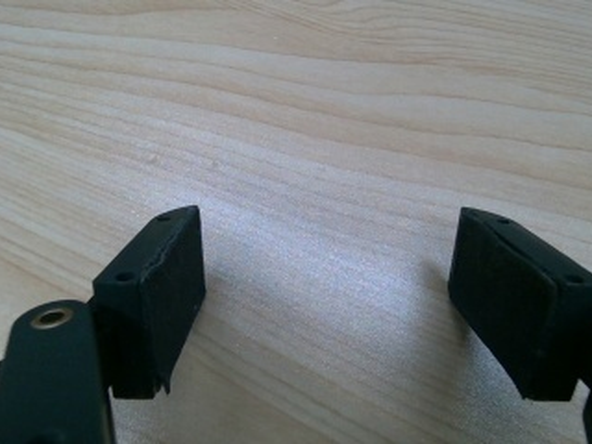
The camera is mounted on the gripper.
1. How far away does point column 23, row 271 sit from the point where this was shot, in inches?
4.2
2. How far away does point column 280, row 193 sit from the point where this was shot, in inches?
4.7
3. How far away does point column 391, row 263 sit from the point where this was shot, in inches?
4.3
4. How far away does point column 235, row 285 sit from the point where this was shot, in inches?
4.1
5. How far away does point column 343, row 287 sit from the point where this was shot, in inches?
4.1
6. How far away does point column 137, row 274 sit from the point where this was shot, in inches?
2.6
